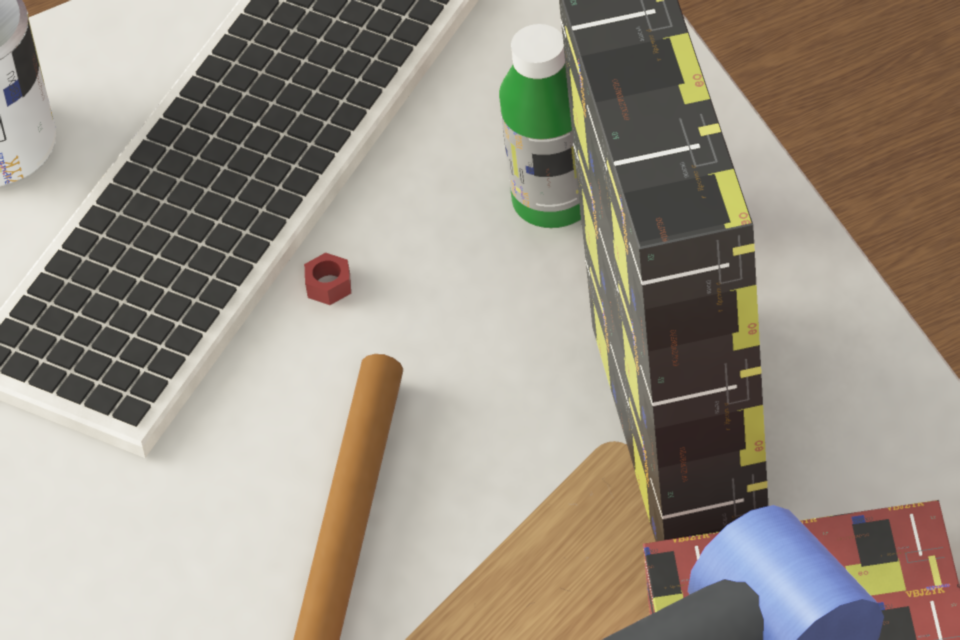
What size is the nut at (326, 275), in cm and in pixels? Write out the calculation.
Actual size ≈ 3.2 cm
Opposite edges: (325, 252), (329, 304)
Size in pixels = sqrt((329 - 325)^2 + (304 - 252)^2) = 52 px
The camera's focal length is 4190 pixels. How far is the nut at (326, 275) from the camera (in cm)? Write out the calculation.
Depth = focal length * actual size / size in pixels = 4190 * 3.2 / 52 = 257.8 cm
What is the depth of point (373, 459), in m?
2.330
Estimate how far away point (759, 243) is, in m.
2.434
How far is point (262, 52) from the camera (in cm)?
254.2
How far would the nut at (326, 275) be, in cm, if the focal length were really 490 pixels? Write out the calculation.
Depth = focal length * actual size / size in pixels = 490 * 3.2 / 52 = 30.2 cm
